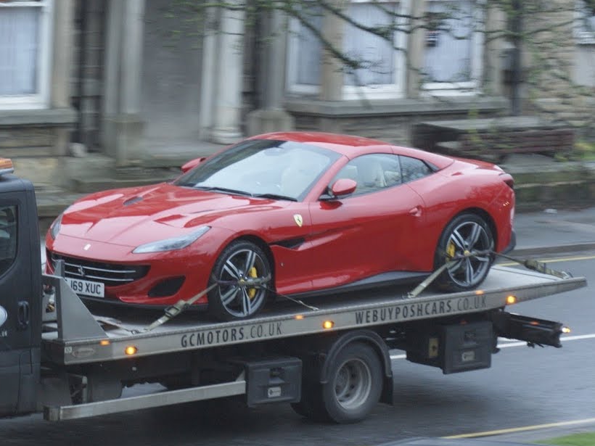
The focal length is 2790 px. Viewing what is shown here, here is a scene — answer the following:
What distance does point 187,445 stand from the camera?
2065 centimetres

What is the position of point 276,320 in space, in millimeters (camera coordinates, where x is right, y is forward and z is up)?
(-156, 20281, -713)

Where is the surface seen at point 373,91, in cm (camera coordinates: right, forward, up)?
(128, 4701, 223)

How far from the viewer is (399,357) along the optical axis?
2716cm

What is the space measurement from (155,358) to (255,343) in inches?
48.9

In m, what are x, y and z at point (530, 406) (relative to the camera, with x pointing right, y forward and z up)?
(1.98, 23.69, -1.56)

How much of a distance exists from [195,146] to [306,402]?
21942 mm

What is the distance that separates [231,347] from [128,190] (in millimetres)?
2106

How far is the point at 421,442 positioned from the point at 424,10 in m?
37.7

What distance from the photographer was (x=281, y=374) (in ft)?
68.7

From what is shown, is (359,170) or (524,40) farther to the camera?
(524,40)

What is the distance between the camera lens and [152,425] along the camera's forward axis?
72.4 feet

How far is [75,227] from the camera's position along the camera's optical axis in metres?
20.4

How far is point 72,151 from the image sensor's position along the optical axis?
40.7 meters

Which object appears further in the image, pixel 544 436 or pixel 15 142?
pixel 15 142

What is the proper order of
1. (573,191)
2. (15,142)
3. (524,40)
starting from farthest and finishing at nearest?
1. (573,191)
2. (15,142)
3. (524,40)

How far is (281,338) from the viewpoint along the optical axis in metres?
21.0

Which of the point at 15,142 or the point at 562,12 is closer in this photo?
the point at 15,142

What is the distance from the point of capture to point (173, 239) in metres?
19.7

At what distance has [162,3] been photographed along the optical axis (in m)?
43.6

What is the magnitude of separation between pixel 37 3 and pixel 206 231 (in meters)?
20.2

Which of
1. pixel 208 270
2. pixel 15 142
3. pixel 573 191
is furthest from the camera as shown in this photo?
pixel 573 191

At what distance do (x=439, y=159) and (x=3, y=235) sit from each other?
6.39m
